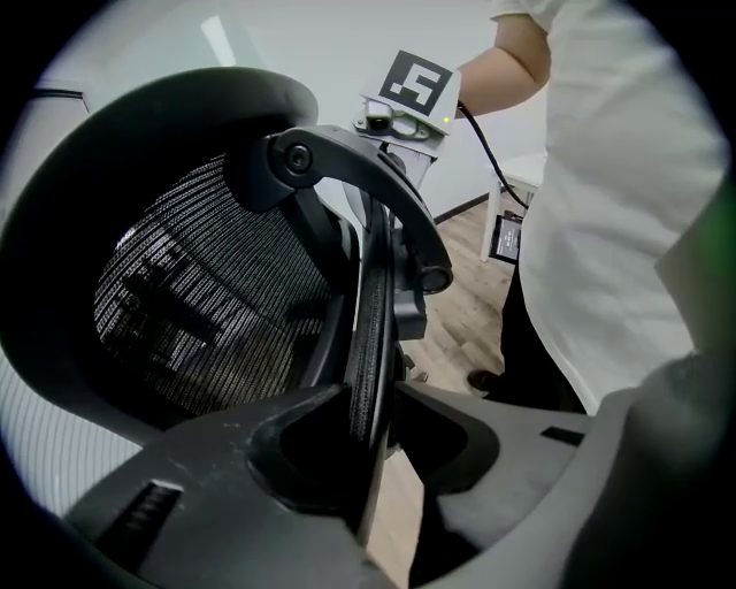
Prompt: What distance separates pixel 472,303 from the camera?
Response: 127.5 cm.

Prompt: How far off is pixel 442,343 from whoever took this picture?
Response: 117.6 cm.

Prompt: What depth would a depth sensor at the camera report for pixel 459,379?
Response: 99.9 cm.

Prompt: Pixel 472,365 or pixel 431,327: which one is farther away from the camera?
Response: Pixel 431,327.

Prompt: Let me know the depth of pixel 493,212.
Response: 92.1 cm.

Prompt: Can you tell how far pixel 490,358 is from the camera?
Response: 98.9 cm.

